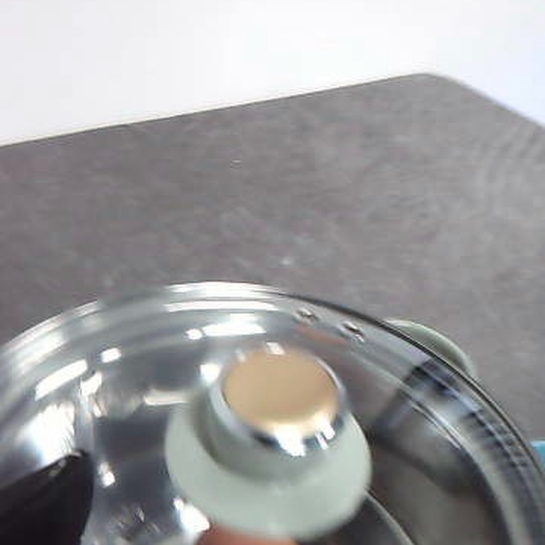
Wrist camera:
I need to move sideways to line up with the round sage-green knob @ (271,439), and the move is 1.7cm left.
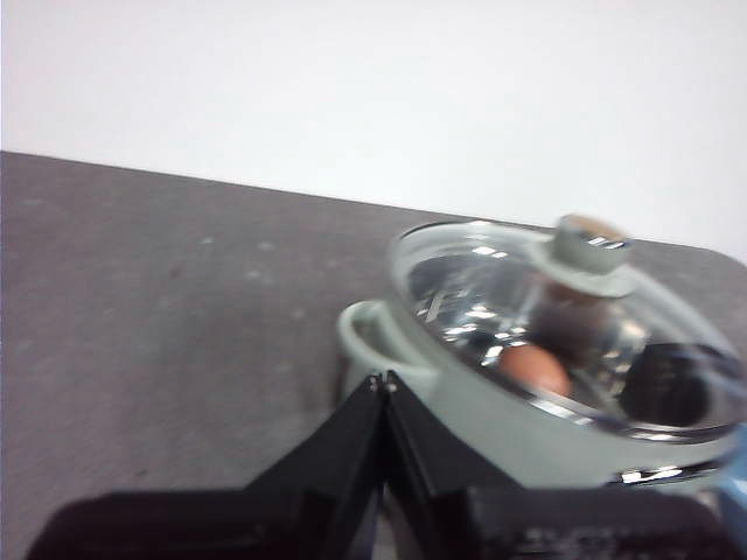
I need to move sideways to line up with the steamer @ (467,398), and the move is 4.4cm right.
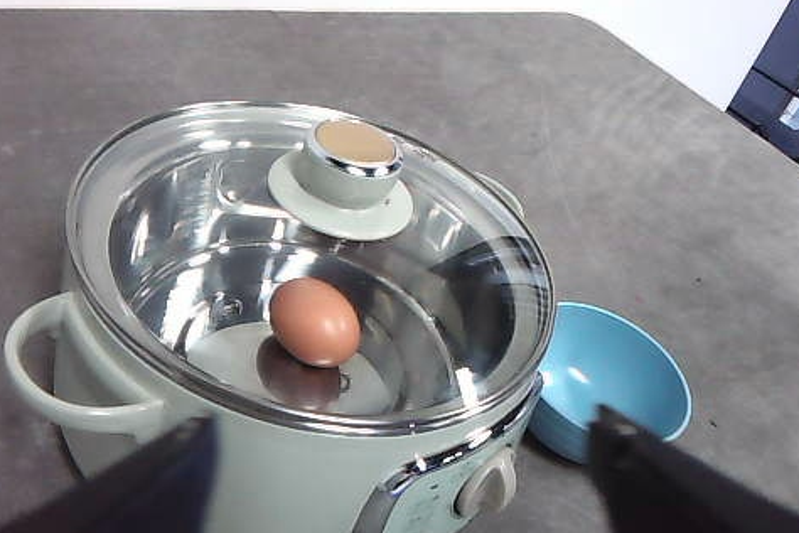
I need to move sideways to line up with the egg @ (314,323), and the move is 4.9cm left.
